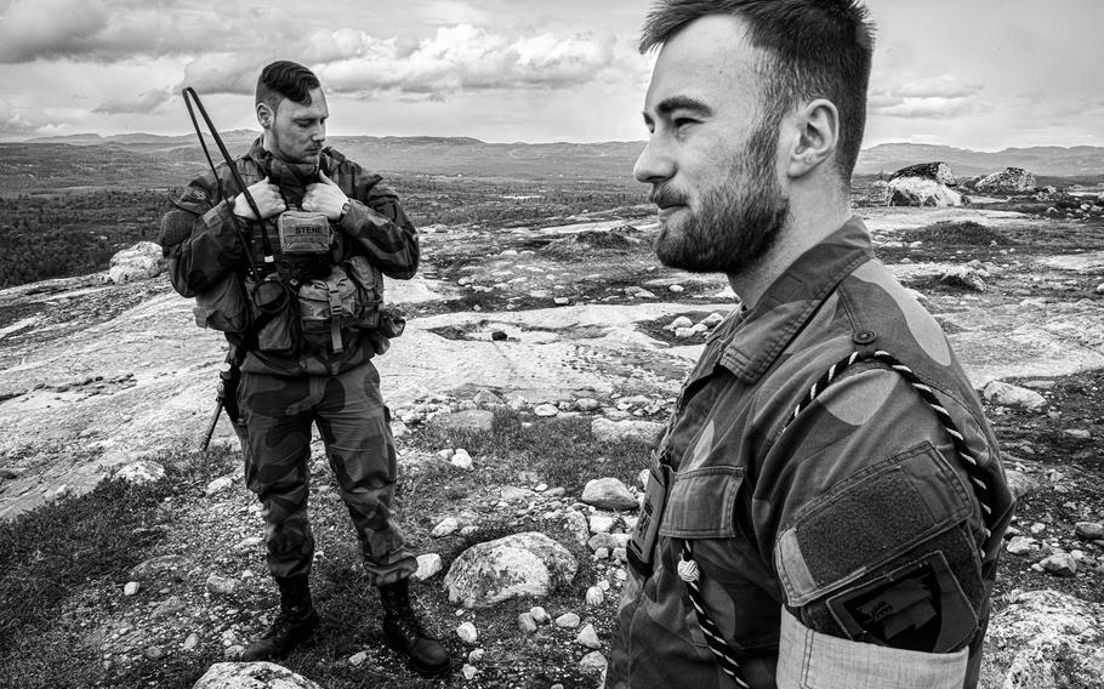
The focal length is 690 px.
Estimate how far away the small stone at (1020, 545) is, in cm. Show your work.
Opposite edges: (1005, 545), (1038, 545)
True span ~ 18.7 cm
Span in pixels = 1038 - 1005 = 33 px
Depth = focal length * true span / span in pixels = 690 * 18.7 / 33 = 391.0 cm
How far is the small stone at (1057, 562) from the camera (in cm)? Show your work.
Opposite edges: (1038, 564), (1076, 564)
True span ~ 20.6 cm
Span in pixels = 1076 - 1038 = 38 px
Depth = focal length * true span / span in pixels = 690 * 20.6 / 38 = 374.1 cm
